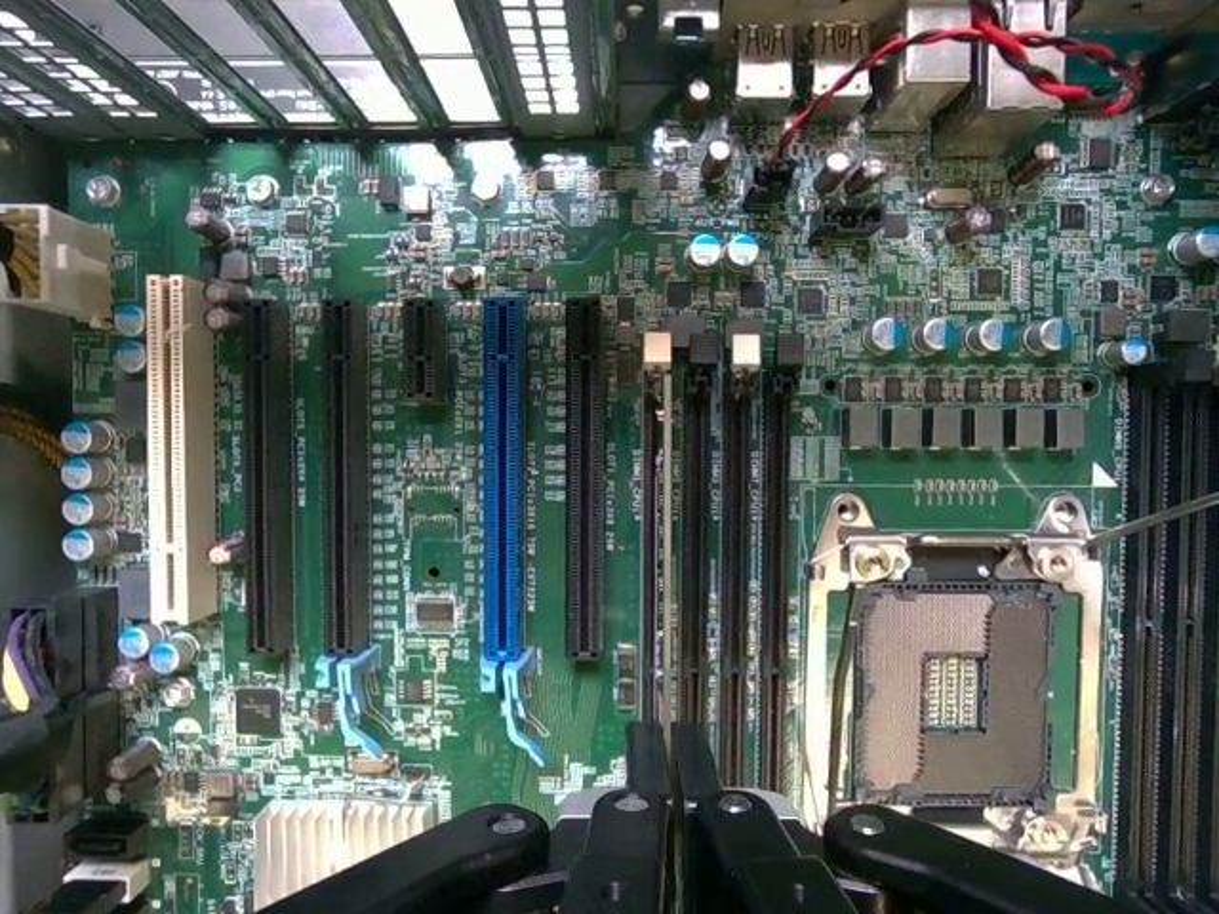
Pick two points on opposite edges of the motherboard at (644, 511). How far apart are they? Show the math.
Physical size ≈ 27.1 cm
Edge pixels: (74, 528), (1121, 497)
Size in the image = √((1121 − 74)² + (528 − 497)²) = 1047 px
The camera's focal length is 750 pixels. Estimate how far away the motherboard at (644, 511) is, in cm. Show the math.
Distance from the camera = focal length × physical size ÷ size in the image = 750 × 27.1 ÷ 1047 = 19.4 cm
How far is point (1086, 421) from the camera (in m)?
0.191
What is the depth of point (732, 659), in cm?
19.4
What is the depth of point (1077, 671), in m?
0.193
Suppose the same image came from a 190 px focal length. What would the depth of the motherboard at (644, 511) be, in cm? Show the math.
Distance from the camera = focal length × physical size ÷ size in the image = 190 × 27.1 ÷ 1047 = 4.9 cm
